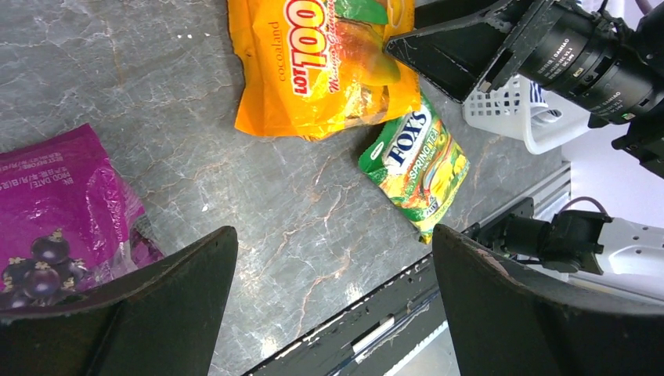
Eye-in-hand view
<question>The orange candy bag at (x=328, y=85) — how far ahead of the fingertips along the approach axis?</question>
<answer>Around 15.1 cm.</answer>
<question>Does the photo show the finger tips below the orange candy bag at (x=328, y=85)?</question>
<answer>Yes.</answer>
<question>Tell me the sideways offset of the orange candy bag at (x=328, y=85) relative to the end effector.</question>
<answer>0.4 cm left.</answer>
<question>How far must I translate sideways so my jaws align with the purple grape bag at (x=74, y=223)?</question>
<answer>12.9 cm left.</answer>
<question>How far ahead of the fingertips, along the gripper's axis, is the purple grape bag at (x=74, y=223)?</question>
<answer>Around 1.3 cm.</answer>
